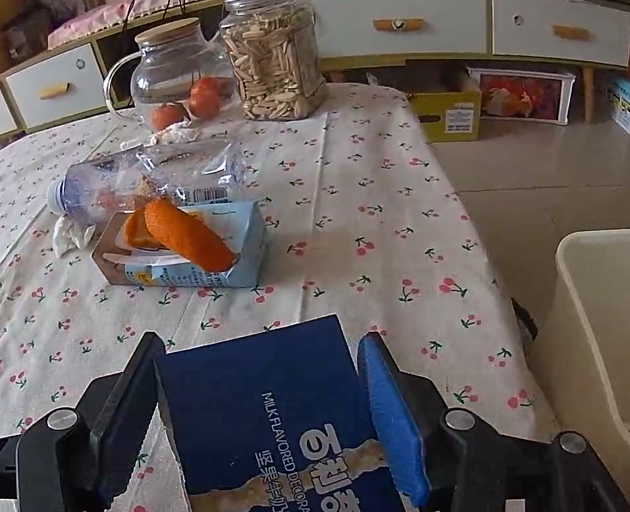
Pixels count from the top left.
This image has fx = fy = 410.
The scene depth at the low sideboard at pixel 395,22 is 84.8 cm.
Judging by eye, the crumpled tissue at pixel 69,233 is 31.0 cm from the camera.
The range from the camera to the light-blue carton at pixel 197,265 is 23.8 cm.
The light-blue carton at pixel 197,265 and the blue biscuit box at pixel 283,470 are 16.6 cm apart.
Relative to the camera, the blue biscuit box at pixel 283,470 sits at a depth of 9.2 cm.
Depth-wise, of the point at 88,208 and the point at 176,64, the nearer is the point at 88,208.
